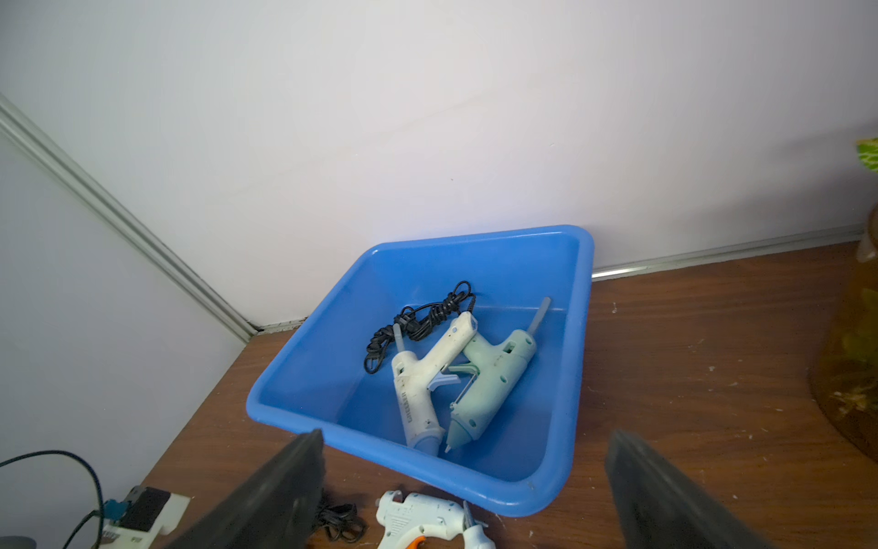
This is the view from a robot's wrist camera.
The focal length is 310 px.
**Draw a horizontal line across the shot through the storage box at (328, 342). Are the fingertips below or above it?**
below

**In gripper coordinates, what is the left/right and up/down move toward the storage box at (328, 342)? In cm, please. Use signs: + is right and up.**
(-20.5, -21.8)

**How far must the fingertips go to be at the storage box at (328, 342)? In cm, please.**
44.5

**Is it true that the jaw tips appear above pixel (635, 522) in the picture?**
yes

